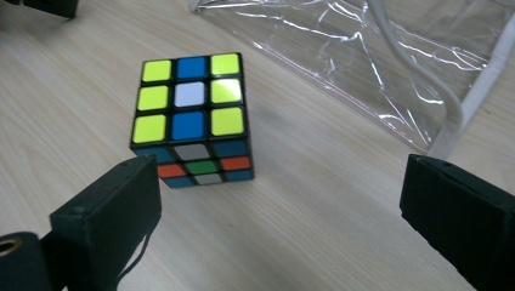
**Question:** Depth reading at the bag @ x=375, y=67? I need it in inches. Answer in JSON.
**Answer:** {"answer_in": 8.3}

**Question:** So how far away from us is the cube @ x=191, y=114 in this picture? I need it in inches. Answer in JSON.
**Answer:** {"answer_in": 5.0}

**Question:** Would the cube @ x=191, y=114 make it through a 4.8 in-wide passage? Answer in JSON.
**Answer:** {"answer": true}

